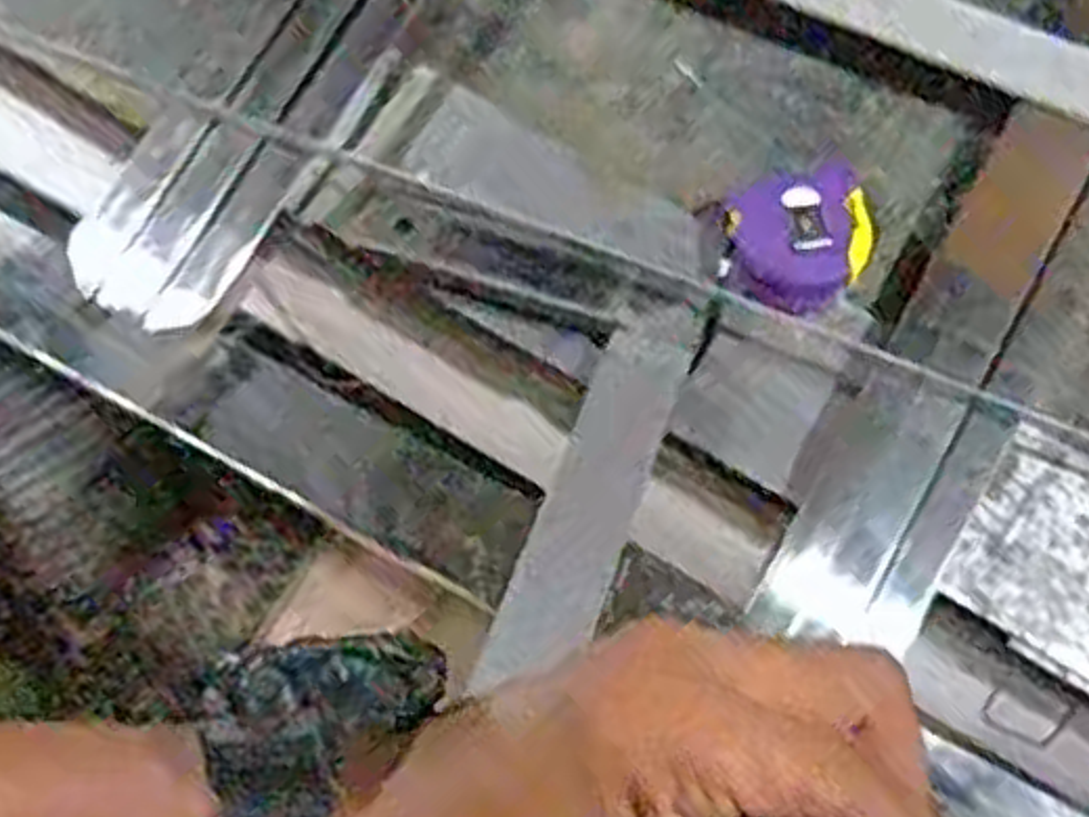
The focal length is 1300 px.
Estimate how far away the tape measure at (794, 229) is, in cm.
68.2
